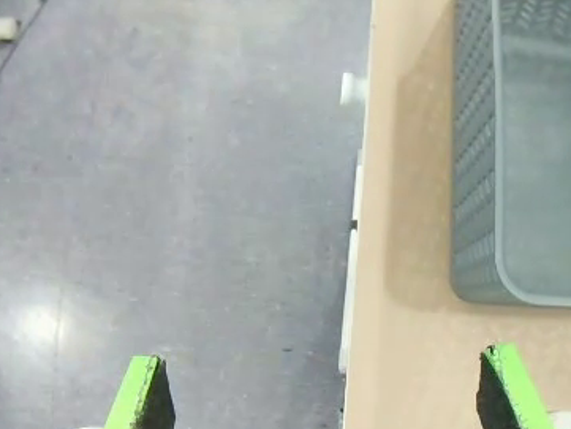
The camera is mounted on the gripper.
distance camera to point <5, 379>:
1.23 metres
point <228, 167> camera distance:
1.34 metres
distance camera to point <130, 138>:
1.36 metres
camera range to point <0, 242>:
1.31 metres
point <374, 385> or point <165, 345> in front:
point <374, 385>
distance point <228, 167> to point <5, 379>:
0.75 metres
